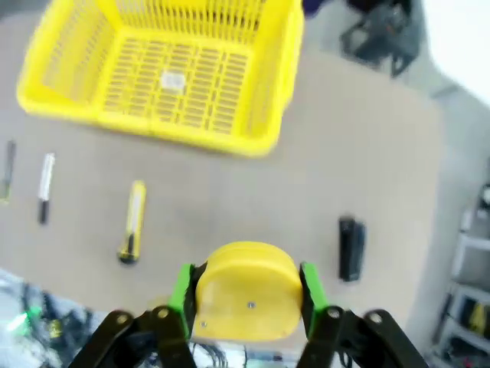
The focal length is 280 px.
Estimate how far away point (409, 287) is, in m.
0.520
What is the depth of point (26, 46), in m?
0.434
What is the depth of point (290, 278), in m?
0.121
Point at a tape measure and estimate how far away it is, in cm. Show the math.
Position in the image: (249, 291)
Endpoints: (197, 288), (302, 295)
Apparent size = √((302 - 197)² + (295 - 288)²) = 105 px
Physical size ≈ 4.9 cm
Depth = focal length · physical size / apparent size = 280 · 4.9 / 105 = 13.1 cm
